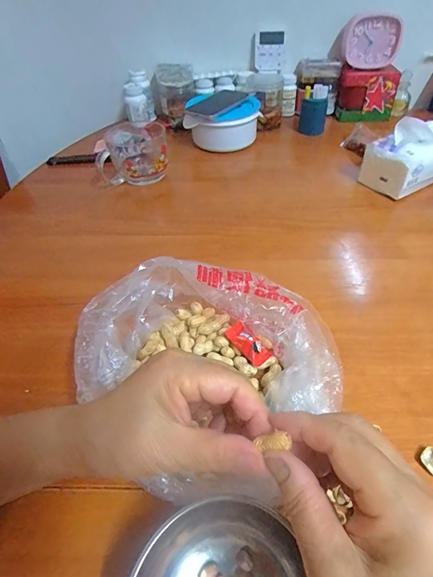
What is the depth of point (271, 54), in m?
0.773
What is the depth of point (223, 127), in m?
0.692
